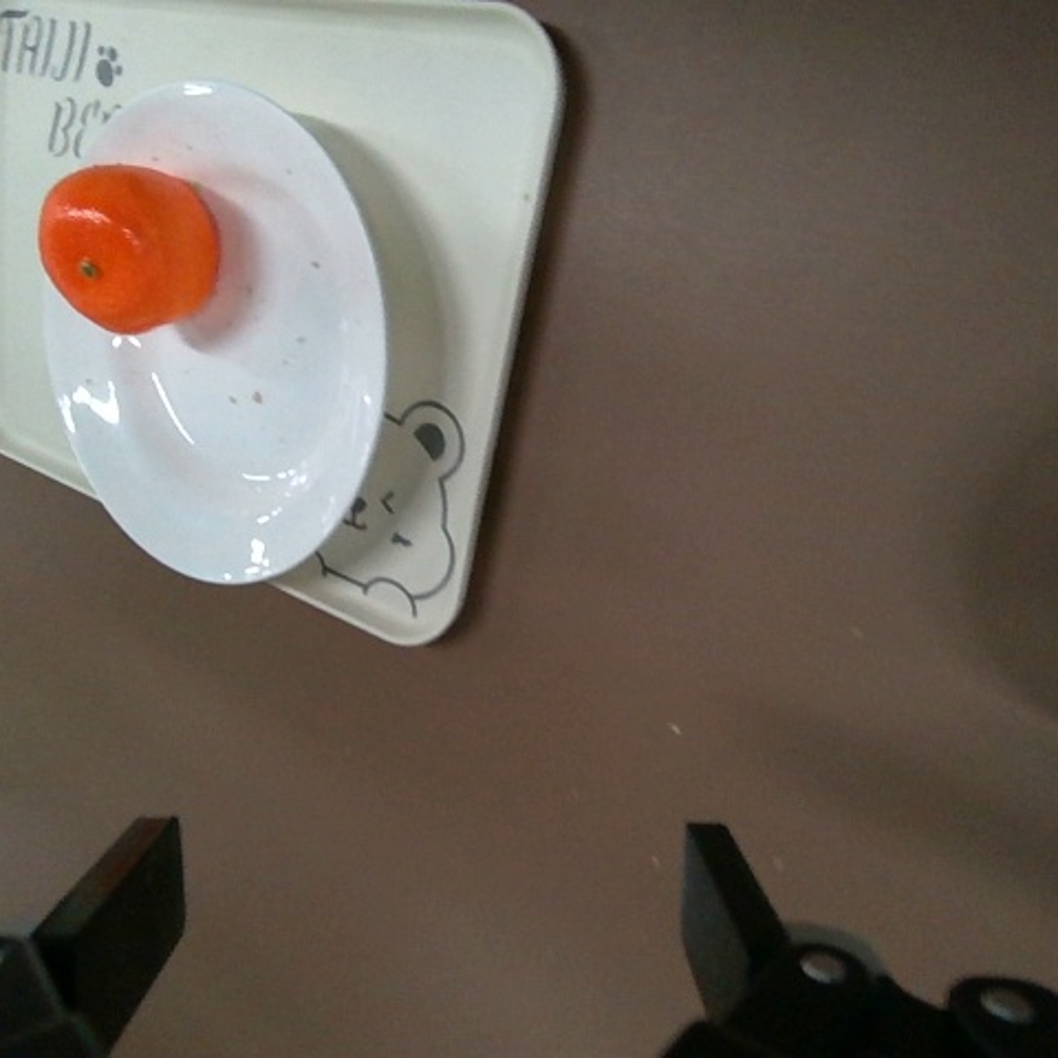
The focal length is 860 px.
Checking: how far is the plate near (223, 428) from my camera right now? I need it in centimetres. 44.0 cm
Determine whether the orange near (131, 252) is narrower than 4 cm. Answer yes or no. No
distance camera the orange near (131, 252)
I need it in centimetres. 36.4 cm
